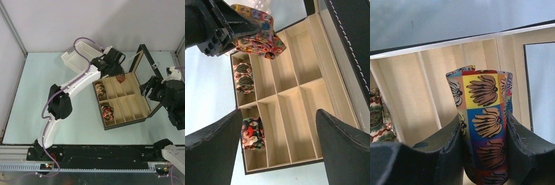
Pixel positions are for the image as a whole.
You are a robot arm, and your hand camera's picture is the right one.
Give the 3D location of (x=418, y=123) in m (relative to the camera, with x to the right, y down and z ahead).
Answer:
(-0.074, 0.054, 0.298)

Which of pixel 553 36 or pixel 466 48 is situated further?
pixel 466 48

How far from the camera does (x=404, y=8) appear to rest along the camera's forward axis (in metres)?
0.259

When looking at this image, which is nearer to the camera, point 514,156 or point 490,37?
point 514,156

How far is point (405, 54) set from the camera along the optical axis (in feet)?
0.888

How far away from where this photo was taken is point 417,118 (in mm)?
295

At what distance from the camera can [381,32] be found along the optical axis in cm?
25.6

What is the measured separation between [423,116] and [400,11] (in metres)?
0.167

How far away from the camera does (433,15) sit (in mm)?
273

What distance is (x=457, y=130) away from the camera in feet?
0.321

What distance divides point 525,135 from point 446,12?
256 millimetres

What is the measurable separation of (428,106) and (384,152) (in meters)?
0.265

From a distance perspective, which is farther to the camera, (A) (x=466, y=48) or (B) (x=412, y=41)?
(A) (x=466, y=48)

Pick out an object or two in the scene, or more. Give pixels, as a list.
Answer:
- rolled tie (485,119)

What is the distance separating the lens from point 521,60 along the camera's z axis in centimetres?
26.7

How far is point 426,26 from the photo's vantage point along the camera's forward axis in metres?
0.273

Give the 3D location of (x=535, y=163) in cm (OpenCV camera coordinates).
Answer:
(2.2, 2.2, 4.7)

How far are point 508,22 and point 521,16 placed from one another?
3.4 cm
